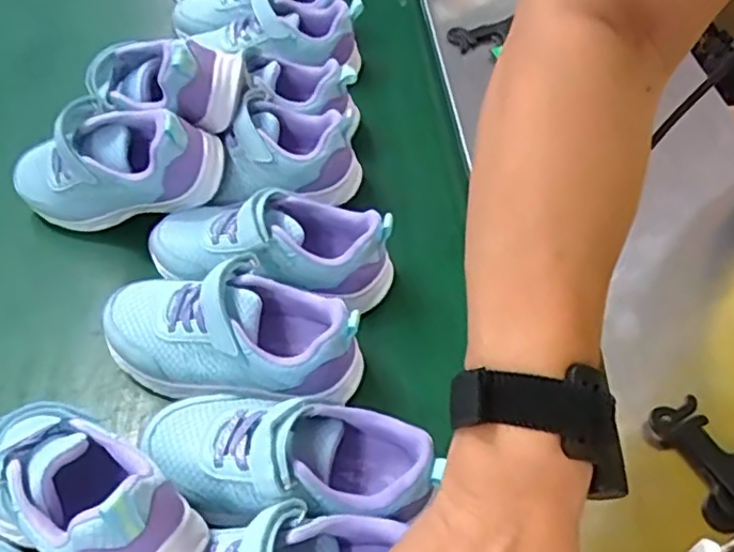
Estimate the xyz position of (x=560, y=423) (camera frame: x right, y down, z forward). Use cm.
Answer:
(7.2, 5.5, 24.8)

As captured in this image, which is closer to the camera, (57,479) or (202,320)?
(57,479)

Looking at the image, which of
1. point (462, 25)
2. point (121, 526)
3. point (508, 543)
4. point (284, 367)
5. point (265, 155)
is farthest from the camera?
point (462, 25)

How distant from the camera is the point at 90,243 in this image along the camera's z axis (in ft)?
1.807

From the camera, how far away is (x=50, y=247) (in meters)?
0.547

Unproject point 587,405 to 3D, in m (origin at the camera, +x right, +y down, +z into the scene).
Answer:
(0.083, 0.049, 0.251)

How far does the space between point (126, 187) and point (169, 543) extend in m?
0.274

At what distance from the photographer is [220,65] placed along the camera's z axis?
1.670 feet

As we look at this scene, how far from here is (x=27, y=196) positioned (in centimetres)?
54.2

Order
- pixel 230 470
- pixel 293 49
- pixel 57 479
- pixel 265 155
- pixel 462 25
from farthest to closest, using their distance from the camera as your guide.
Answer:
pixel 462 25
pixel 293 49
pixel 265 155
pixel 230 470
pixel 57 479

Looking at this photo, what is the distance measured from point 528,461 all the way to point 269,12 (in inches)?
20.92

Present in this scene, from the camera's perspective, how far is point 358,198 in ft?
1.808

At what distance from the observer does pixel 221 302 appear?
1.356 ft

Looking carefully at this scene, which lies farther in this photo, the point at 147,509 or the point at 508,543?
the point at 147,509

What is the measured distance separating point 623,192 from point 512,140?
5.1cm

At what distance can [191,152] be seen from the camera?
492 mm

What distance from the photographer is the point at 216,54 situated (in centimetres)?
51.1

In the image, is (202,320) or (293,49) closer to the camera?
(202,320)

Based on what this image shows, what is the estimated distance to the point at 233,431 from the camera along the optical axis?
0.386 meters

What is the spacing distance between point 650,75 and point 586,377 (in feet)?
0.421

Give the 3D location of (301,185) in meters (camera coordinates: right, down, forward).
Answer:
(-0.052, -0.072, 0.529)

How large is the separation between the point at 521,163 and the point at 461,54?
0.426 m

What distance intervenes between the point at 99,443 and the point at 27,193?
0.924ft
